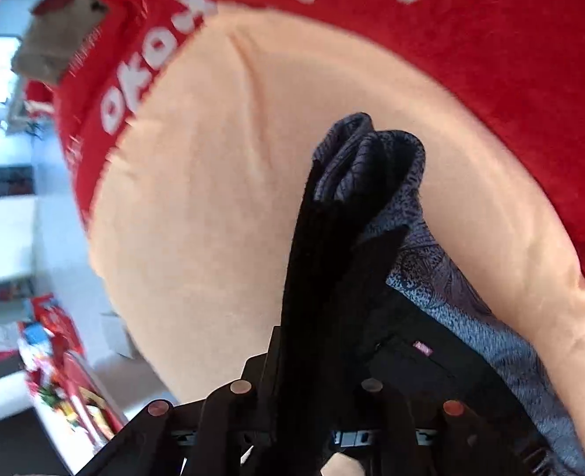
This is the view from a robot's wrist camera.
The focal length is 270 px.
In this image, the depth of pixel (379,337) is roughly 16.9cm.
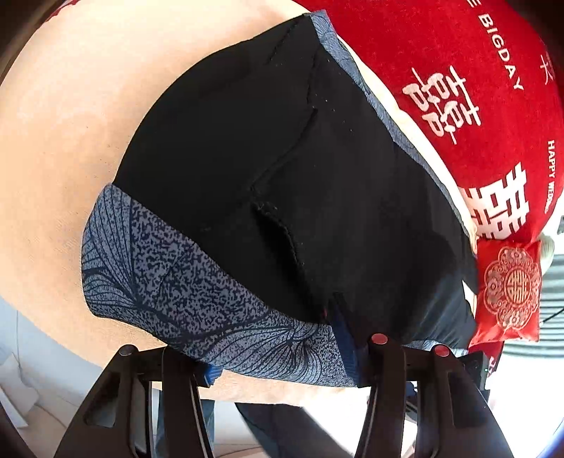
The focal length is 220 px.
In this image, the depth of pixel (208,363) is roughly 7.0cm.
